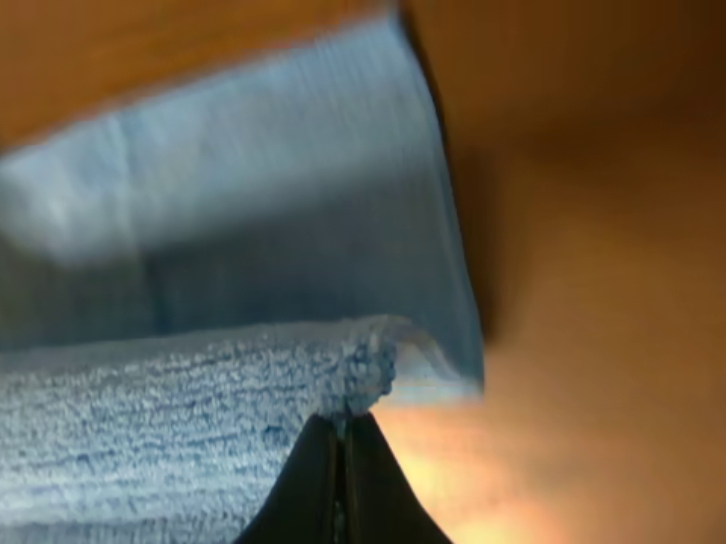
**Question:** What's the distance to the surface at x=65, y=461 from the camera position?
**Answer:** Maybe 160 millimetres.

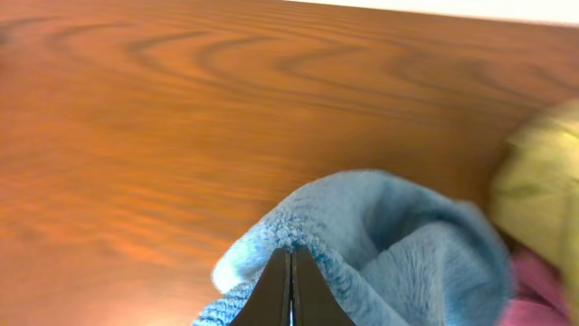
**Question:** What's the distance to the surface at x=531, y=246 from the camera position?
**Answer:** Maybe 262 millimetres.

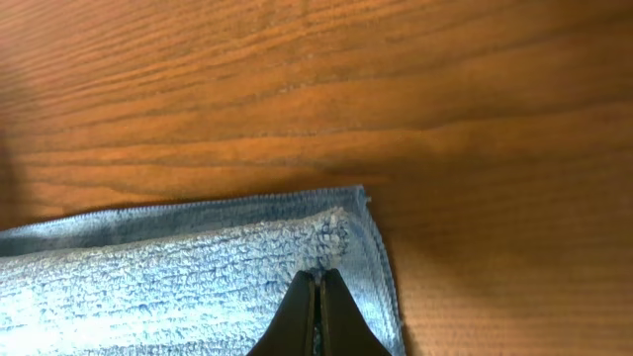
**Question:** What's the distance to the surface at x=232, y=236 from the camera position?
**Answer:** Maybe 137 millimetres.

